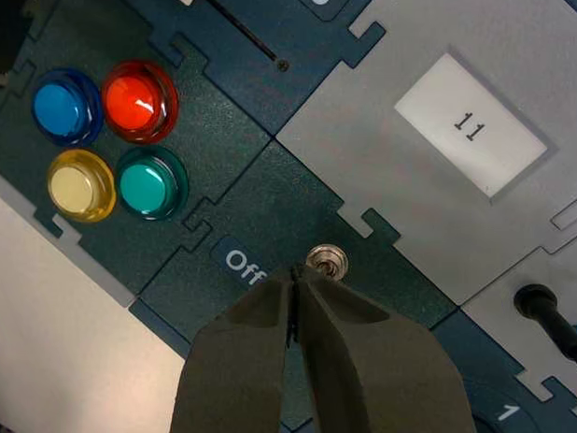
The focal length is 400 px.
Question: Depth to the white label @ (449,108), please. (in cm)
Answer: around 14 cm

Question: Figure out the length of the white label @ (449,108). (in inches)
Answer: around 2 in

